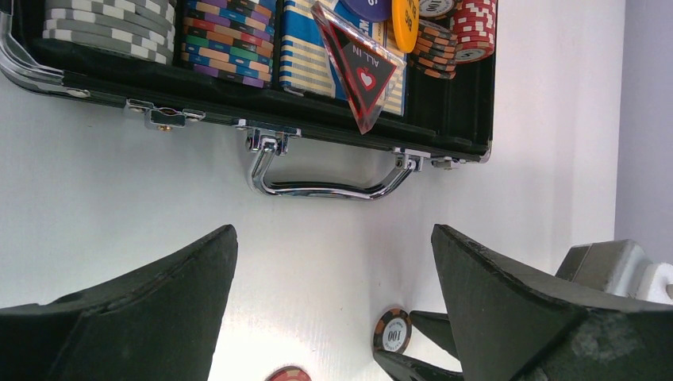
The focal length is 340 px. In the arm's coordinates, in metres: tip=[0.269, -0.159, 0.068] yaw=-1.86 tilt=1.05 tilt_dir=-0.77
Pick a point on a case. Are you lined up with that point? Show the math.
Case: at (164, 94)
Where the gripper would land if lowered vertically: (267, 221)
Error right in the picture ≈ -0.061 m
Error up in the picture ≈ 0.056 m
Picture right, in the arm's axes = (cos(yaw), sin(yaw)) = (cos(-1.86), sin(-1.86)) = (-0.285, -0.958)
Picture up, in the arm's axes = (-sin(yaw), cos(yaw)) = (0.958, -0.285)
Move = error right * picture right + error up * picture up = -0.061 * (-0.285, -0.958) + 0.056 * (0.958, -0.285) = (0.071, 0.042) m
Goal = tip + move = (0.269, -0.159) + (0.071, 0.042) = (0.340, -0.117) m
Length of the move = sqrt(0.071^2 + 0.042^2) = 0.082 m
Lined up (within 0.02 m)? 0.082 >= 0.02, so no
